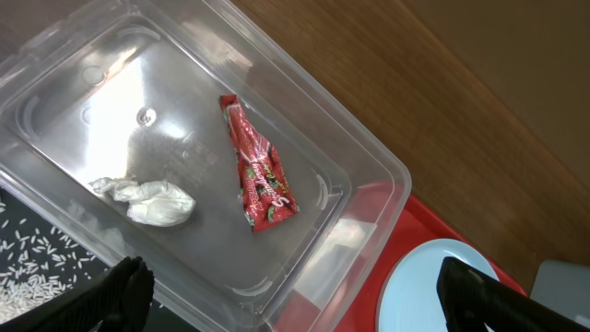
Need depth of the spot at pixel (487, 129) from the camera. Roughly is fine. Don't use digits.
forty-four centimetres
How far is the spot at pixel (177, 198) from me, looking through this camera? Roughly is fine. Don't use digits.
twenty-five centimetres
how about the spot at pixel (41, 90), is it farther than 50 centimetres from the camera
no
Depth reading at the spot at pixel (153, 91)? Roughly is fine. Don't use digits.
twenty-nine centimetres
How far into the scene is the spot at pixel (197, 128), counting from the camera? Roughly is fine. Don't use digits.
thirty centimetres
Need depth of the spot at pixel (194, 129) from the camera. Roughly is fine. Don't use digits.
thirty centimetres
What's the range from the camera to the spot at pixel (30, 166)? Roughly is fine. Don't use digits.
twenty-three centimetres
